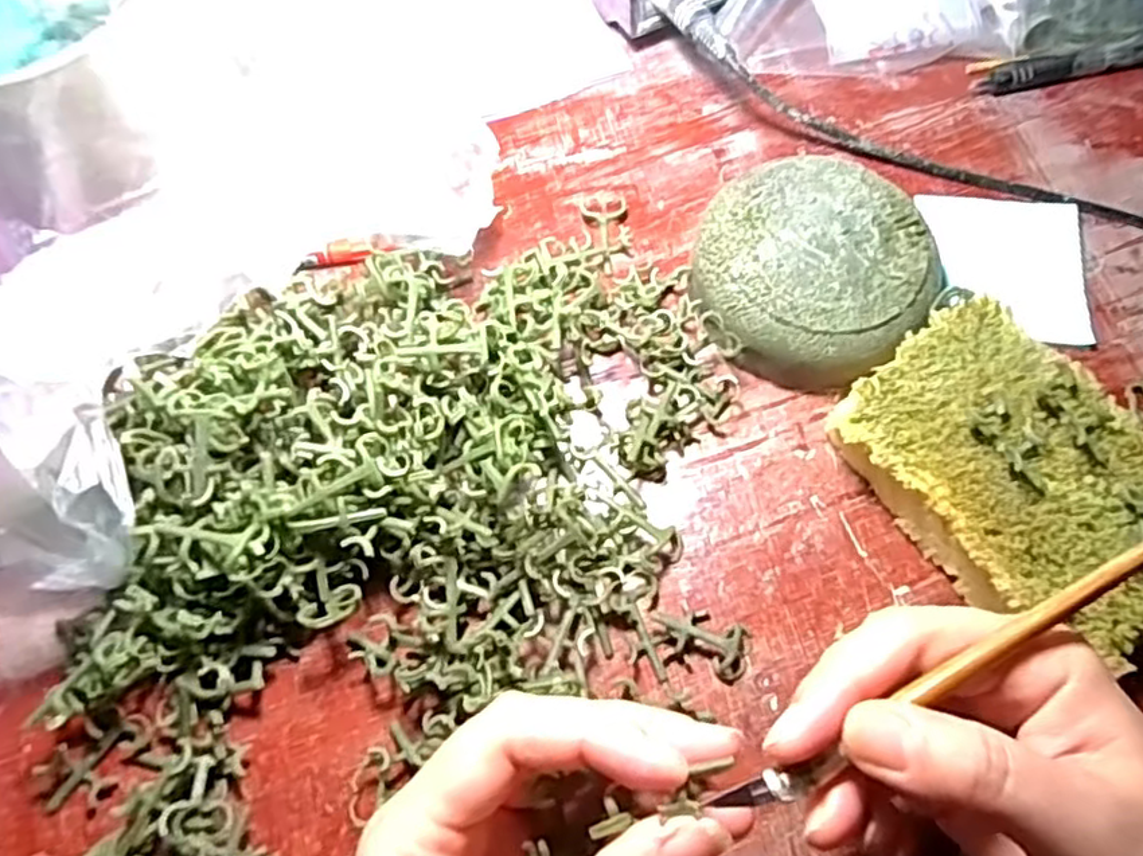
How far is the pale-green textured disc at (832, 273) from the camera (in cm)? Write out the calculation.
Edge pixels: (690, 273), (943, 273)
Real size ≈ 11.2 cm
Size in the image = 943 − 690 = 253 px
Focal length ≈ 810 px
Distance = focal length × real size / size in the image = 810 × 11.2 / 253 = 35.9 cm
